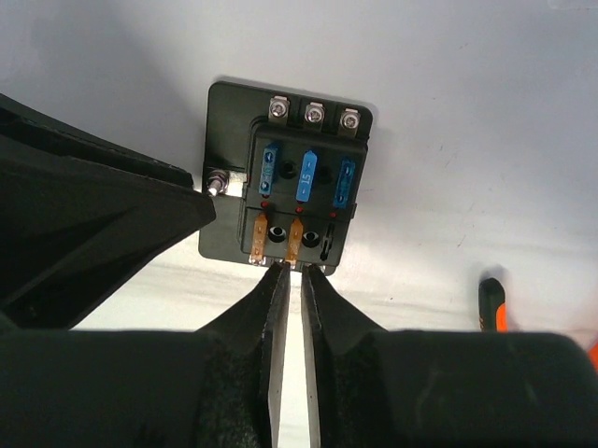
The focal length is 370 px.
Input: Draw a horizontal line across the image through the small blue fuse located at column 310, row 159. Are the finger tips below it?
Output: Yes.
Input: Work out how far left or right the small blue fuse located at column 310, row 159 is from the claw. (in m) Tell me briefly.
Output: My estimate is 0.009 metres right.
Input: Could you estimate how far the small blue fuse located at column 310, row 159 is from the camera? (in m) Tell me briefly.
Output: Its depth is about 0.139 metres.
